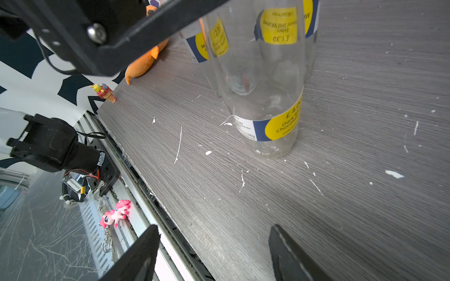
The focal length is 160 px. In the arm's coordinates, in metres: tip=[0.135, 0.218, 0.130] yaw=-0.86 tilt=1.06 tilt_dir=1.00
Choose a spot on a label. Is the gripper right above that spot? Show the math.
Label: at (275, 125)
Spot straight below the gripper: (262, 235)
Error right in the picture ≈ 0.042 m
Error up in the picture ≈ 0.083 m
Picture right, in the arm's axes = (cos(yaw), sin(yaw)) = (cos(-0.86), sin(-0.86)) = (0.652, -0.758)
Picture up, in the arm's axes = (-sin(yaw), cos(yaw)) = (0.758, 0.652)
Move = error right × picture right + error up × picture up = 0.042 × (0.652, -0.758) + 0.083 × (0.758, 0.652) = (0.090, 0.022) m
Target = tip + move = (0.135, 0.218) + (0.090, 0.022) = (0.225, 0.240) m
Length of the move = √(0.090² + 0.022²) = 0.093 m
Lined up (within 0.02 m)? 0.093 ≥ 0.02, so no
